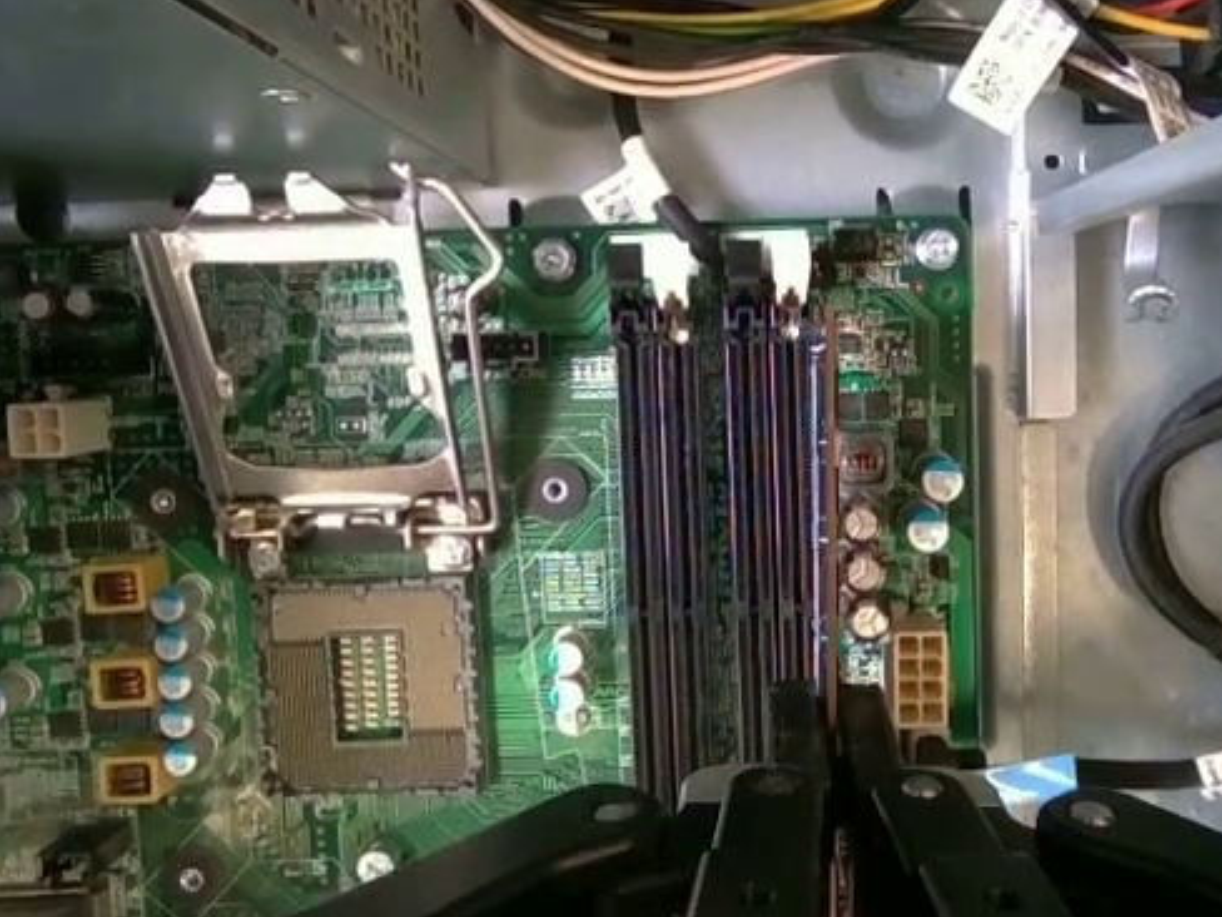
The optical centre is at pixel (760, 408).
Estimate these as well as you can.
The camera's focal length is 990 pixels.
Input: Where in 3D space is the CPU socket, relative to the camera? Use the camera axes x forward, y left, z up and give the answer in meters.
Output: 0.189, 0.075, -0.051
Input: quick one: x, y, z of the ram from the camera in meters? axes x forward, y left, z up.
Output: 0.181, -0.012, -0.021
